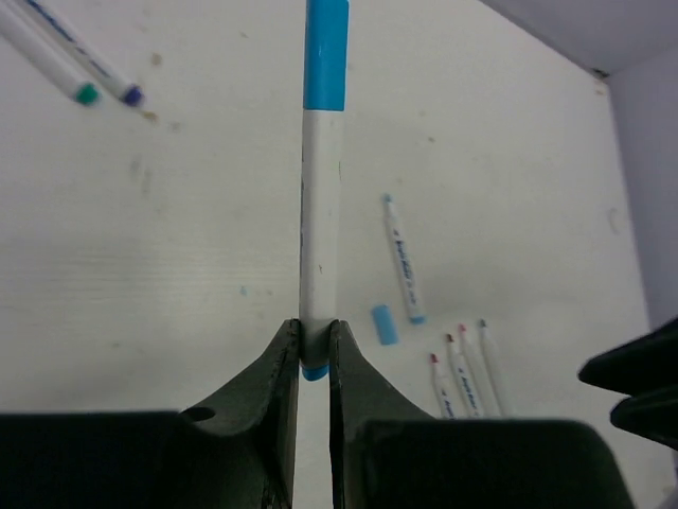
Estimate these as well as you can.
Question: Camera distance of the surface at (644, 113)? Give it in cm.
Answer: 75.0 cm

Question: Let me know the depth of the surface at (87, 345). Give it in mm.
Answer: 208 mm

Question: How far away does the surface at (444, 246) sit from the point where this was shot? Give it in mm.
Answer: 392 mm

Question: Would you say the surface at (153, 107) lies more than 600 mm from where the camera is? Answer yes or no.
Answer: No

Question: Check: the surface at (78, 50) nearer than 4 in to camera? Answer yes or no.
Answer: No

